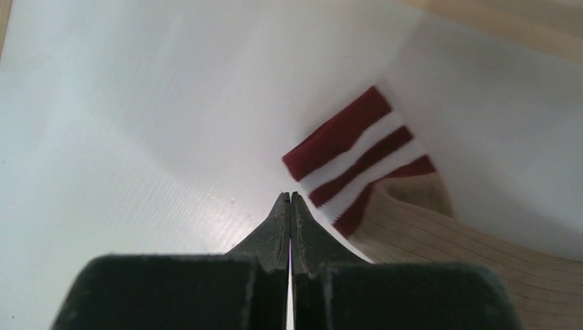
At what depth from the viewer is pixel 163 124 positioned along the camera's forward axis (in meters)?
0.193

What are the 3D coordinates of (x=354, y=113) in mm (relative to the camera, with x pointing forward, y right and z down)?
(165, 34, -29)

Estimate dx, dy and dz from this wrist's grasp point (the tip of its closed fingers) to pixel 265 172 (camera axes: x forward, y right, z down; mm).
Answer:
(33, -16, -12)

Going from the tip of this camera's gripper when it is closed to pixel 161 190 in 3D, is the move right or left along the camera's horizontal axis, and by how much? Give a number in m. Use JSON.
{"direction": "left", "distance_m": 0.088}

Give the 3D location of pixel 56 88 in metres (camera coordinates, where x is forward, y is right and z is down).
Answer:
(0.207, -0.168, -0.054)

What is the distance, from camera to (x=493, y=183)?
15.6 cm

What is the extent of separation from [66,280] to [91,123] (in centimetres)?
12.7

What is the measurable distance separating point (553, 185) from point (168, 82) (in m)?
0.226

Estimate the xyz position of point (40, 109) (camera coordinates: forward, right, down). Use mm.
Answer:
(213, -184, -40)

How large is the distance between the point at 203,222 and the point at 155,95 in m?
0.089

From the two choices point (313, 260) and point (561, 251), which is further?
point (561, 251)

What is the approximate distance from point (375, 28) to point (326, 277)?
15.7 centimetres

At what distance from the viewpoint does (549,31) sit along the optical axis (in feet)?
0.466

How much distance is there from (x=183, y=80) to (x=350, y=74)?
10.3cm

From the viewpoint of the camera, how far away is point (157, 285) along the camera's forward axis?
0.032 meters

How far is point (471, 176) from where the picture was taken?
15.8 cm

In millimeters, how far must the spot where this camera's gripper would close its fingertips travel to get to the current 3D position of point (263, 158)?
42

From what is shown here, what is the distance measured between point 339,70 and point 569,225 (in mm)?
145

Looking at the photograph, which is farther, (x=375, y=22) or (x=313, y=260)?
(x=375, y=22)

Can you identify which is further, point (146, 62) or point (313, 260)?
point (146, 62)

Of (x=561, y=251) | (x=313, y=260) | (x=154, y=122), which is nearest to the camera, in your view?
(x=313, y=260)

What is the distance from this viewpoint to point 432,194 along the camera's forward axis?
0.524ft

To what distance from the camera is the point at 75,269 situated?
0.737ft

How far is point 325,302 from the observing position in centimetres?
3.3

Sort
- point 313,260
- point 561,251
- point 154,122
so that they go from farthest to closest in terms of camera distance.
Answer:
point 154,122, point 561,251, point 313,260

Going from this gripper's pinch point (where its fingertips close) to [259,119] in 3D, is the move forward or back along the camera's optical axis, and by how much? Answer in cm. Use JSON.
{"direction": "forward", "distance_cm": 2.9}

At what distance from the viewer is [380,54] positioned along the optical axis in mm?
160
